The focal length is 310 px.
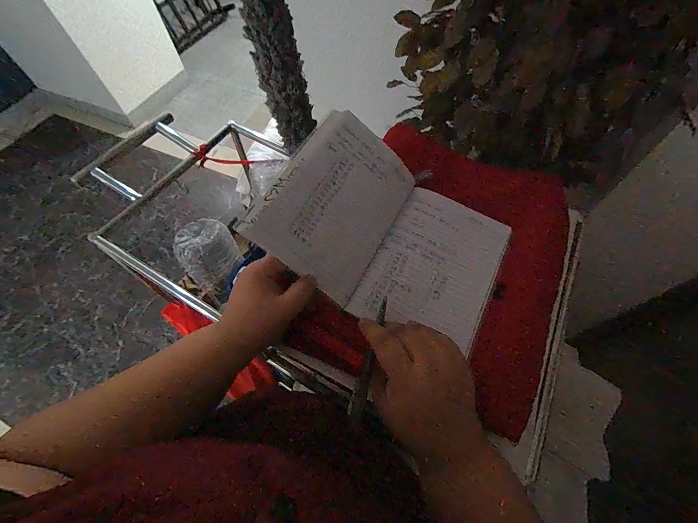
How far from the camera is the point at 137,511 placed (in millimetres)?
249

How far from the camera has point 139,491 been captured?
25.4 cm

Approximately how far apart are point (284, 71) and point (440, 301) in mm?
464

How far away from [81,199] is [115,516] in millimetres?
523

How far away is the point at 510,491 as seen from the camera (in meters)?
0.282

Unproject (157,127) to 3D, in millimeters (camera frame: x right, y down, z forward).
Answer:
(-454, -319, 739)

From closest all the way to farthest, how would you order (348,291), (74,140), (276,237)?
(276,237)
(348,291)
(74,140)

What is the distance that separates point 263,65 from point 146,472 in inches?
22.64

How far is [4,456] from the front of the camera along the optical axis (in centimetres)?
27.8

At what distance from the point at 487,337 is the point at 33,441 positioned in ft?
1.491

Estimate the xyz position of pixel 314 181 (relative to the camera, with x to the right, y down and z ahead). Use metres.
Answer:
(-0.038, -0.089, 0.347)

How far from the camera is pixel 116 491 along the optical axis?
24.7 cm

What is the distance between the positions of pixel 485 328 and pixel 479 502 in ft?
0.533

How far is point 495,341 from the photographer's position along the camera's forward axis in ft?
1.126

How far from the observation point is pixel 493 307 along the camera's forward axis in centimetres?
36.2

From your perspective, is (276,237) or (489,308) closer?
(276,237)

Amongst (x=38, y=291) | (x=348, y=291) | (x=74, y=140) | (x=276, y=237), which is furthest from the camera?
(x=74, y=140)

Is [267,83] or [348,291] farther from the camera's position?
[267,83]

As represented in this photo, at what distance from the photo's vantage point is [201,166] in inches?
29.21

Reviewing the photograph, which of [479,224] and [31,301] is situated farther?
[31,301]

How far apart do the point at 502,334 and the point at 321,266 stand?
0.705ft

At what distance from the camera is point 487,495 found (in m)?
0.284

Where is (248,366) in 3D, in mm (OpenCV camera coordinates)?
(-100, 104, 310)
